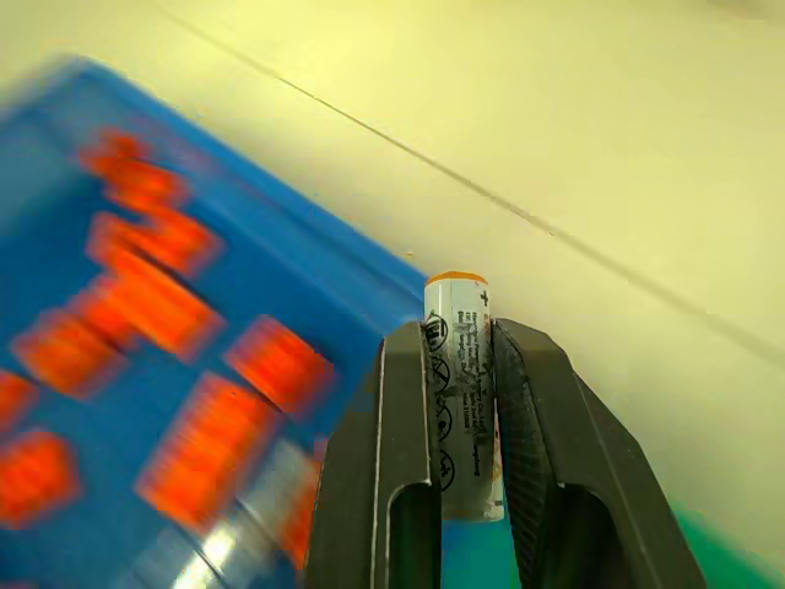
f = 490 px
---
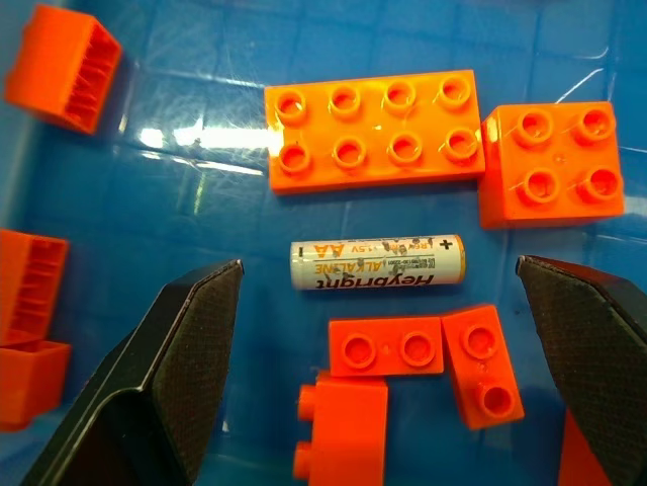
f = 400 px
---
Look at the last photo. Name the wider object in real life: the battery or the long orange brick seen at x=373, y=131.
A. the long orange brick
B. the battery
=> A
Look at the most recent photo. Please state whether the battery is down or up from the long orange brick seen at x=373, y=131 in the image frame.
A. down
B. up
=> A
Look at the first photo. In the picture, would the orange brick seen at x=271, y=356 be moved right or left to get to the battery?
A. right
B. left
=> A
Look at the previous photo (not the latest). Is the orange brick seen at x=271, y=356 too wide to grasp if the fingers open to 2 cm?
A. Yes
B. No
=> A
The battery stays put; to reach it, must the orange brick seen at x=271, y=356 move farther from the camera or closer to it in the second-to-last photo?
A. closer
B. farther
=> A
